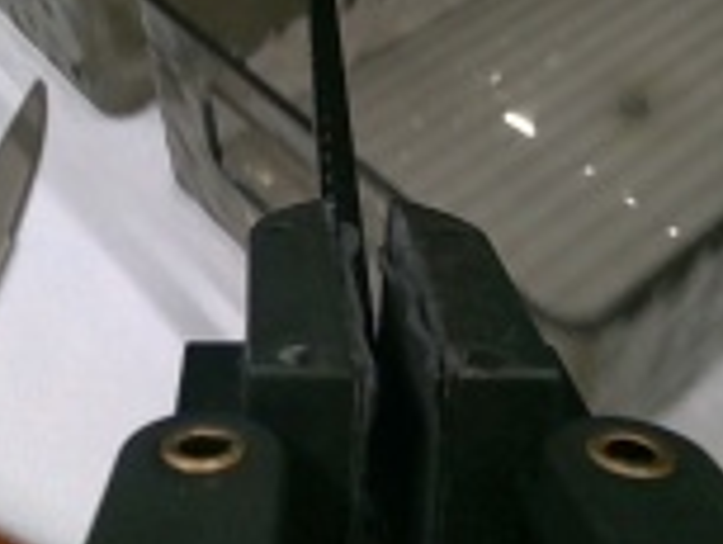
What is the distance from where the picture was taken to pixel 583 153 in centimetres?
31.9

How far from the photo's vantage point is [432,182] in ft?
1.026

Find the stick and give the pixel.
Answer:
(328, 87)

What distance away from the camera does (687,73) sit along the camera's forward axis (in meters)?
0.341

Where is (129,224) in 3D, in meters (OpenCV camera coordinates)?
(-0.070, -0.014, 0.303)

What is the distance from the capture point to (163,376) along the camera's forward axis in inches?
10.57

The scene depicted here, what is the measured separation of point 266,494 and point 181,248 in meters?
0.237

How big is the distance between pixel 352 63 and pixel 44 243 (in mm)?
120

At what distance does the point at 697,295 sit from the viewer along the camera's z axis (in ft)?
0.709

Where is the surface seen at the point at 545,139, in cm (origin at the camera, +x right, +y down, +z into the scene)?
(5.6, -4.1, 32.2)

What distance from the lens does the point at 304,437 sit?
0.075 metres

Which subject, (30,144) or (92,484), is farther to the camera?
(30,144)

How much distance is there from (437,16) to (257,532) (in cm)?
31.8

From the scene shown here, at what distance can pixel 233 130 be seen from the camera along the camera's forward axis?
0.256m

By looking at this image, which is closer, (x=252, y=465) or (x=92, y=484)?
(x=252, y=465)

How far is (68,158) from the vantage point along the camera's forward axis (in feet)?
1.051

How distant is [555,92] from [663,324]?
0.141m

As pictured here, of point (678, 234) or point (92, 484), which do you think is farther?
point (678, 234)
